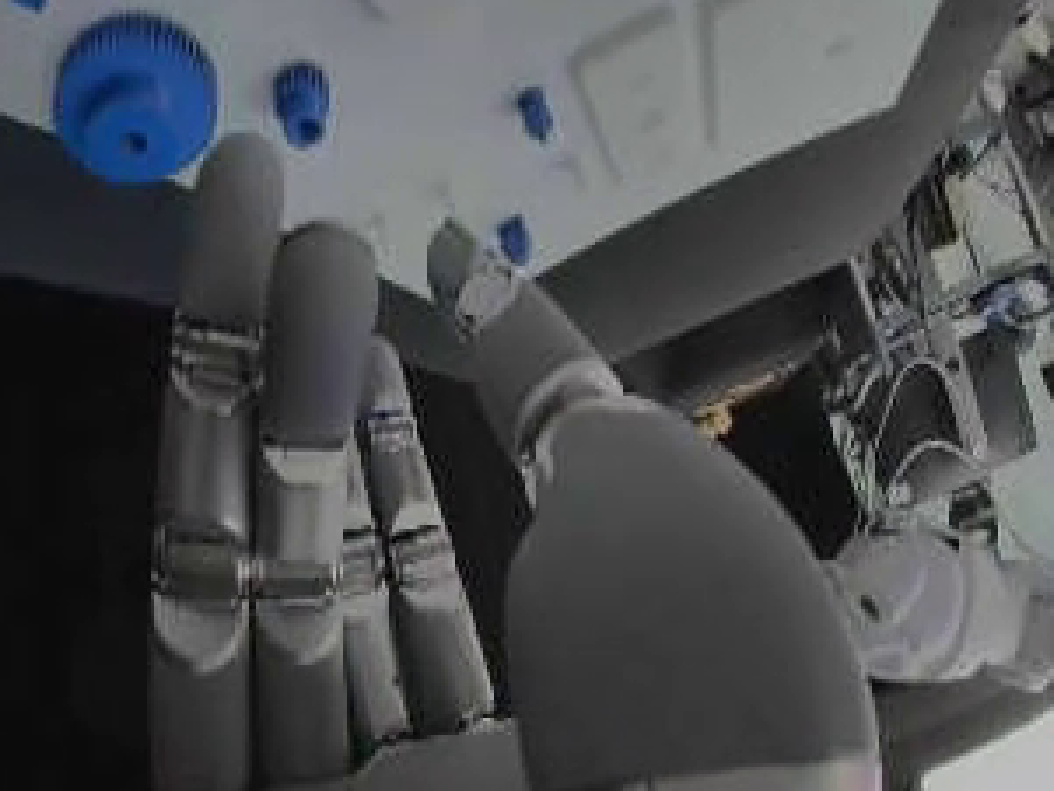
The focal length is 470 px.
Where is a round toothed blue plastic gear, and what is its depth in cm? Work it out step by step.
Position in the image: (299, 89)
Endpoints: (302, 64), (302, 148)
Size in the image = 148 - 64 = 84 px
Physical size: about 2.6 cm
Depth = focal length * physical size / size in the image = 470 * 2.6 / 84 = 14.5 cm
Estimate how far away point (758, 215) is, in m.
0.380
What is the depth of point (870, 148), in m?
0.294
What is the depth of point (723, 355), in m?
1.409
